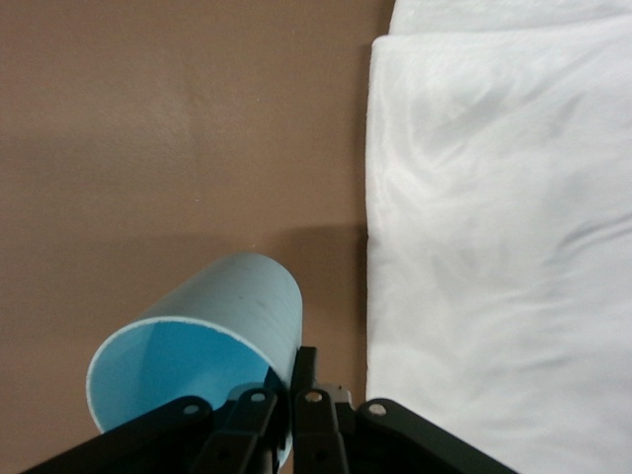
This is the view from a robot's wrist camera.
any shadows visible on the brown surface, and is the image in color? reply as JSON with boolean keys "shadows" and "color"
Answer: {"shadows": true, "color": true}
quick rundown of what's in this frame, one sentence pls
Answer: A black gripper is at a light blue cup tilted over a brown surface, with a folded white cloth on the right.
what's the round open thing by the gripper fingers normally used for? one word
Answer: Drinking
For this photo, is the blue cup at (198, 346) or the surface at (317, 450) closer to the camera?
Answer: The surface at (317, 450).
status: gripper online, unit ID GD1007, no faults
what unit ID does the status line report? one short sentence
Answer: The unit ID is GD1007.
